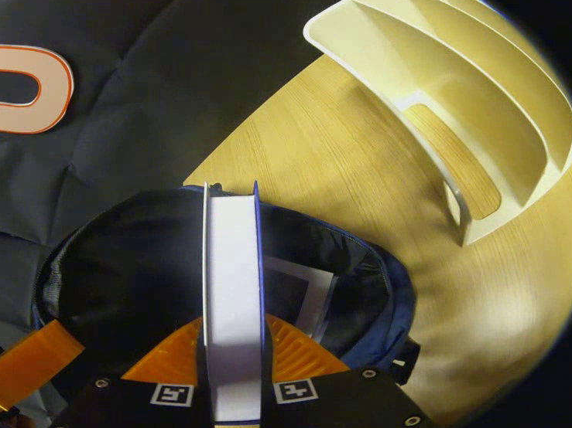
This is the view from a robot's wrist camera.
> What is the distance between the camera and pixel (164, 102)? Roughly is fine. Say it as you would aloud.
thirty-nine centimetres
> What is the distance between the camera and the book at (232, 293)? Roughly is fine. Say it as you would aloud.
twelve centimetres
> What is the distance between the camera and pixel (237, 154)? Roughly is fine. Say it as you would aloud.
fifty centimetres
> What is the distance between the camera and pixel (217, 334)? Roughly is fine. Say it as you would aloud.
eleven centimetres
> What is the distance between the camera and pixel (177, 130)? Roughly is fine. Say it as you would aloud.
forty-five centimetres
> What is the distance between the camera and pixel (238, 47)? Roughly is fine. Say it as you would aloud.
thirty-four centimetres
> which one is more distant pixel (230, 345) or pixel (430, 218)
pixel (430, 218)
